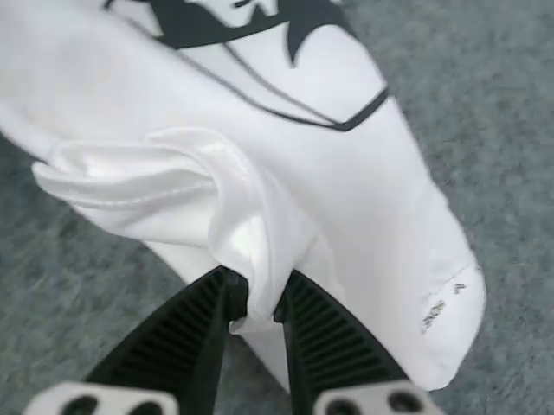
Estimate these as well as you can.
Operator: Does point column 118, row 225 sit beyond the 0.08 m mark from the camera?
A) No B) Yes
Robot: B
